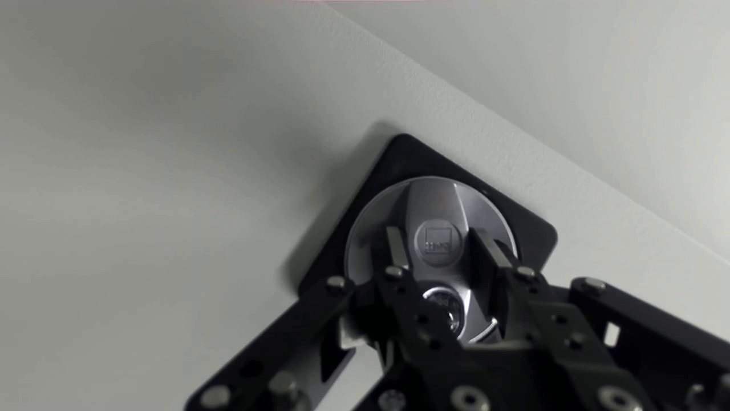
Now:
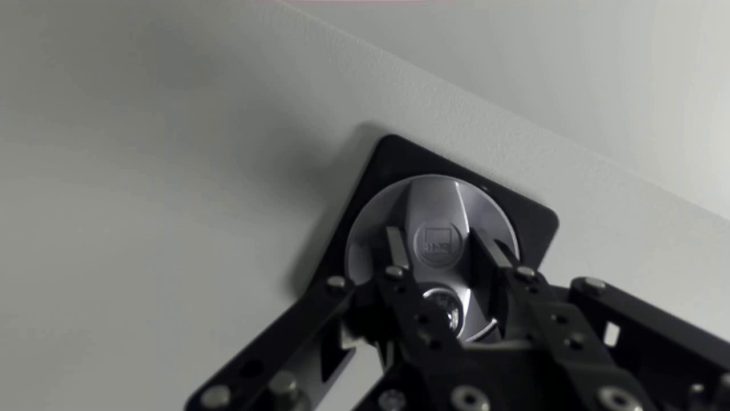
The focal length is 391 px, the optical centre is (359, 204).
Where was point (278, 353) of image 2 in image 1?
on the gripper
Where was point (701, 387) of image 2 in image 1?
on the gripper
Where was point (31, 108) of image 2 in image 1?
out of view
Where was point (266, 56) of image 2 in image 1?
out of view
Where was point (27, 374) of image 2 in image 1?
out of view
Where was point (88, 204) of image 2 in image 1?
out of view
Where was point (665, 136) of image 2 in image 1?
out of view
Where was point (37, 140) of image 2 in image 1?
out of view
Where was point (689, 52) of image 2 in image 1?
out of view
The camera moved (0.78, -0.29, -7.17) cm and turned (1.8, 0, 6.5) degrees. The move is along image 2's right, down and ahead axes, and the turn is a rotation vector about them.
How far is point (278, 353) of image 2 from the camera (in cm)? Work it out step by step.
In image 1: it moves with the camera, so can't triangulate
Depth ≈ 9.0 cm
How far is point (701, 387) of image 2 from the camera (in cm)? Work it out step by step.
In image 1: it moves with the camera, so can't triangulate
Depth ≈ 9.0 cm
